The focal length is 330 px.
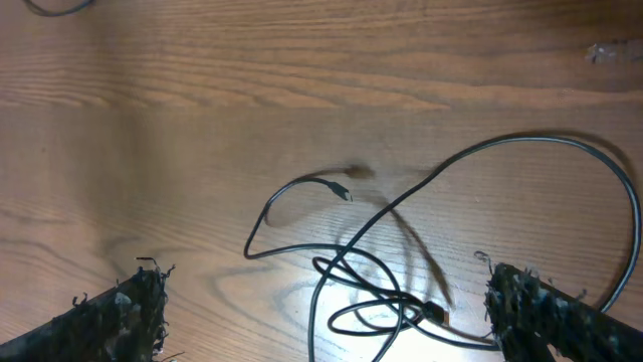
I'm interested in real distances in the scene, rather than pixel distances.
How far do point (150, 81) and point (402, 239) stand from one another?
37.7cm

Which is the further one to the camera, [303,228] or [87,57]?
[87,57]

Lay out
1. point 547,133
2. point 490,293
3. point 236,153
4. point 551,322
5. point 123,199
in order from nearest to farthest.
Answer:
point 551,322, point 490,293, point 547,133, point 236,153, point 123,199

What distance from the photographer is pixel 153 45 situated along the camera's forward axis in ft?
1.40

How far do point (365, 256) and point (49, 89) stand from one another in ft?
1.82

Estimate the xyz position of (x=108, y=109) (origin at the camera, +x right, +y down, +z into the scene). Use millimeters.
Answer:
(-303, -101, 465)

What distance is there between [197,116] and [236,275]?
202 millimetres

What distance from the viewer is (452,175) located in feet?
0.98

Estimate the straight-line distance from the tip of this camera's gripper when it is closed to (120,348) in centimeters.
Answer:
5.1

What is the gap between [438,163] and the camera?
30.2cm

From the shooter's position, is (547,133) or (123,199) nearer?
(547,133)

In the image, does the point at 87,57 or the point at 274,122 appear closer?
the point at 274,122

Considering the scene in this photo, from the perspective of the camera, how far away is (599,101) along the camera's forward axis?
0.833 ft

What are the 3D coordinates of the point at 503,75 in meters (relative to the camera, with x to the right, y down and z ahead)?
(0.159, -0.089, 0.277)

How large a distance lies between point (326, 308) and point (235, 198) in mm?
163

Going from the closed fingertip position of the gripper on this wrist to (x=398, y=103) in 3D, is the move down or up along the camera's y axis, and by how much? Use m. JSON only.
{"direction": "up", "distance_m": 0.108}

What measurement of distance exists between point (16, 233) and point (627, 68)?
0.86m

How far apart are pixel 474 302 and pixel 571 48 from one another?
228 millimetres

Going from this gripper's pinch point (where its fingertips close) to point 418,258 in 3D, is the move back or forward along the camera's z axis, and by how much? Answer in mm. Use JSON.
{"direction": "forward", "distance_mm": 219}

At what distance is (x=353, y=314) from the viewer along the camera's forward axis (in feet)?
1.12

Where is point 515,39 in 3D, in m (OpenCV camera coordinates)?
(0.167, -0.118, 0.273)

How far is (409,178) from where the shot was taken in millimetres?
313

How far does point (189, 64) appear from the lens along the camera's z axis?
15.95 inches

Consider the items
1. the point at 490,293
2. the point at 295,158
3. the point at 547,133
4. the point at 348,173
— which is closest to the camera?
the point at 490,293

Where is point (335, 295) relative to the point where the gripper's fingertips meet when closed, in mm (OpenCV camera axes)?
(18, 89, 254)

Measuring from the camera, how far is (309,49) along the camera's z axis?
0.34m

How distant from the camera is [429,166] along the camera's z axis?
305 mm
